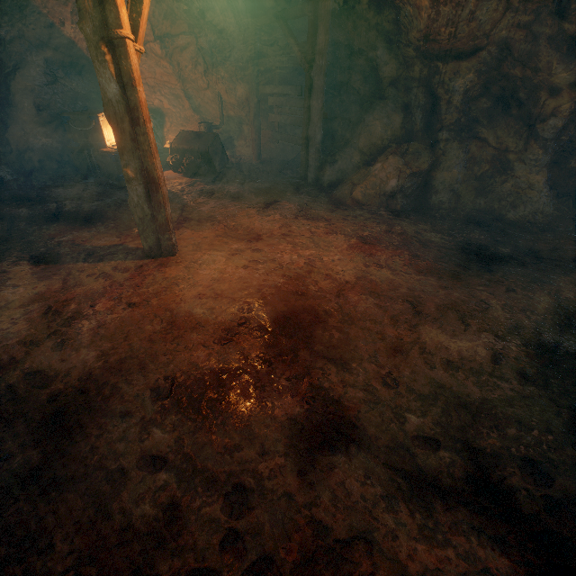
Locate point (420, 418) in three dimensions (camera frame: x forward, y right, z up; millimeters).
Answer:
(2582, 1190, -1166)

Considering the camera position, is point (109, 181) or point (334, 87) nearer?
point (109, 181)

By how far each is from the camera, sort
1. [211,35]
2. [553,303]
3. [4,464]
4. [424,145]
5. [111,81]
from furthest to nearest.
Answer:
[211,35]
[424,145]
[553,303]
[111,81]
[4,464]

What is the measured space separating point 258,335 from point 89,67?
12983 millimetres

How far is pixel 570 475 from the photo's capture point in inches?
84.0

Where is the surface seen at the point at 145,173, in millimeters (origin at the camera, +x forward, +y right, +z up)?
(4219, -2090, 1681)

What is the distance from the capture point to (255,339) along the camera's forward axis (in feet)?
10.9

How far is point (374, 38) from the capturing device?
7543 millimetres

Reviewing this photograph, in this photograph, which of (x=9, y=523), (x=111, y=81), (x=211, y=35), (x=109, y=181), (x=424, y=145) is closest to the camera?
(x=9, y=523)

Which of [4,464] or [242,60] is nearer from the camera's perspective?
[4,464]

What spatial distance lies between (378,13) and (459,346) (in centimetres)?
835

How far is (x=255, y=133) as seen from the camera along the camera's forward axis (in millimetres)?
10750

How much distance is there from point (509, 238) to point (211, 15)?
11293 millimetres

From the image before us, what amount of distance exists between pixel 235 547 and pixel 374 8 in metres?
10.1

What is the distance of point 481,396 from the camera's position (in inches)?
107

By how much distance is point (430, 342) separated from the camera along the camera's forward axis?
336 cm

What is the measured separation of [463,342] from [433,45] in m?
6.49

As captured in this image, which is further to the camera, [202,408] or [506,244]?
[506,244]

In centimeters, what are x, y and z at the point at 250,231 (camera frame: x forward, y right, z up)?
(594, -77, 116)

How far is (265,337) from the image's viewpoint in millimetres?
3371

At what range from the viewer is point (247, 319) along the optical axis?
3562mm

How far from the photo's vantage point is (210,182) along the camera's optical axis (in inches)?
346

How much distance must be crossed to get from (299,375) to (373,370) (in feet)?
2.60
